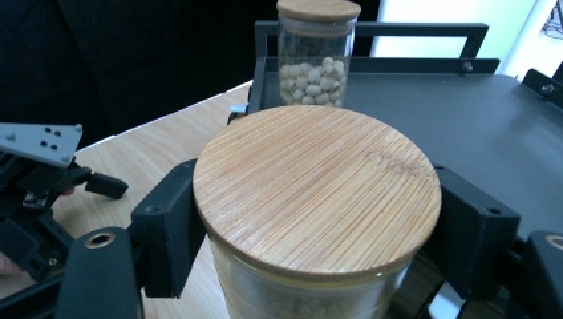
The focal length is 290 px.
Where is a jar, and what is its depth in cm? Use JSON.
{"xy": [318, 21], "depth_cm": 19.2}
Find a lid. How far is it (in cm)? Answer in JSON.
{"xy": [318, 193], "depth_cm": 6.9}
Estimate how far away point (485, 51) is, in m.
1.21
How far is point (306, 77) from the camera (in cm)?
21.5
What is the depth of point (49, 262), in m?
0.19
